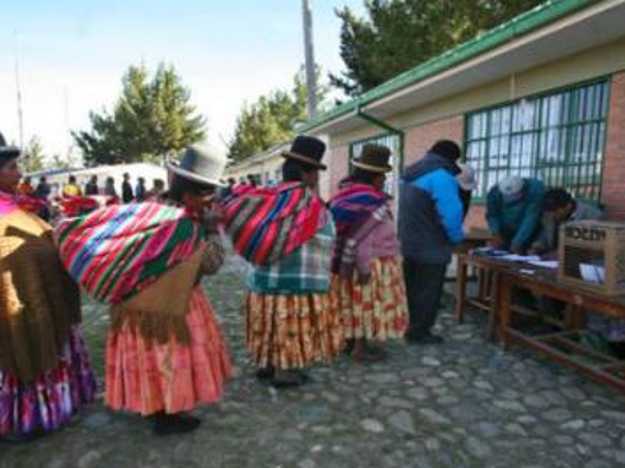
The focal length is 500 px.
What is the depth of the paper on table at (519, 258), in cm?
430.7
